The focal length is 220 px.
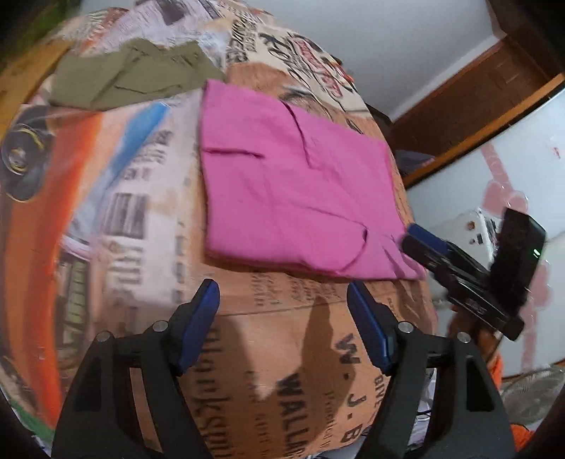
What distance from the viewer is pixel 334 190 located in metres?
0.206

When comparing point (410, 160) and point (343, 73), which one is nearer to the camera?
point (343, 73)

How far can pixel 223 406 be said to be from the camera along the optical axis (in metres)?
0.079

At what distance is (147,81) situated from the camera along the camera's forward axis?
0.240 m

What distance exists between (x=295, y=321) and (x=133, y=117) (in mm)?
277

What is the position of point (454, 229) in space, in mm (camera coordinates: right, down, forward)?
(819, 8, 802)

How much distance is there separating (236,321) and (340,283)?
8.7 centimetres

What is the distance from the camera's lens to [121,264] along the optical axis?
0.333 feet

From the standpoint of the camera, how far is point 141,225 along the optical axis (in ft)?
0.385

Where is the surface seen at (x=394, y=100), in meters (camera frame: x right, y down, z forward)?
(1.199, -1.371, 1.826)

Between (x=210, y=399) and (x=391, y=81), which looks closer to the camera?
(x=210, y=399)

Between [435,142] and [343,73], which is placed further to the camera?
[435,142]

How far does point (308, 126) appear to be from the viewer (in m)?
0.238

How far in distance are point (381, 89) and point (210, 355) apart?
7.772ft

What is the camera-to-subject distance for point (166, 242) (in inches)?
4.74

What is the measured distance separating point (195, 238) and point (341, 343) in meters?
0.118

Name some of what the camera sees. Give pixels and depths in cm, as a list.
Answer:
- printed bedspread (275, 353): 10.8 cm
- pink pants (293, 191): 17.1 cm

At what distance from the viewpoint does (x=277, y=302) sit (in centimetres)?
13.0
